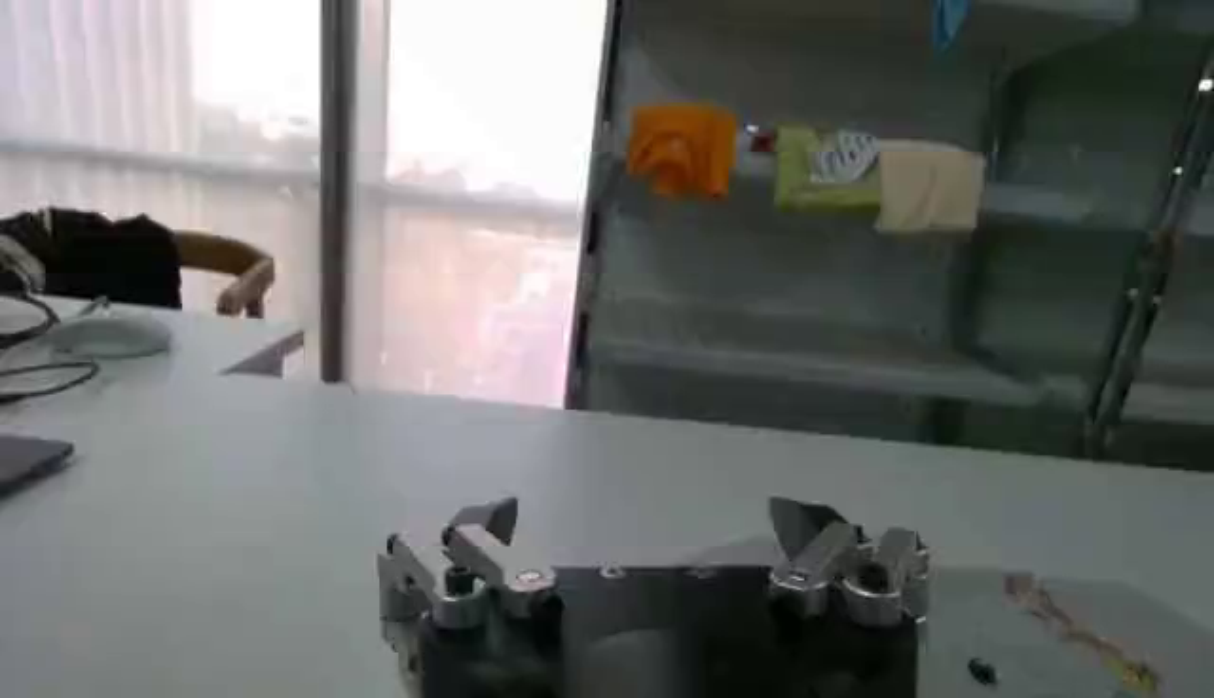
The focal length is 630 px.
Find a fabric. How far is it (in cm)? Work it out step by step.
Location: (827, 177)
Endpoints: (776, 168), (877, 168)
Size in the image = 877 − 776 = 101 px
Real size ≈ 18.1 cm
Distance = focal length × real size ÷ size in the image = 630 × 18.1 ÷ 101 = 112.9 cm
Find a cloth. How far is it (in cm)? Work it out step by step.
Location: (685, 133)
Endpoints: (628, 148), (734, 152)
Size in the image = √((734 − 628)² + (152 − 148)²) = 106 px
Real size ≈ 18.5 cm
Distance = focal length × real size ÷ size in the image = 630 × 18.5 ÷ 106 = 110.0 cm
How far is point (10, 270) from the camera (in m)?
1.29
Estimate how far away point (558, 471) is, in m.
0.50
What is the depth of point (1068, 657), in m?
0.35
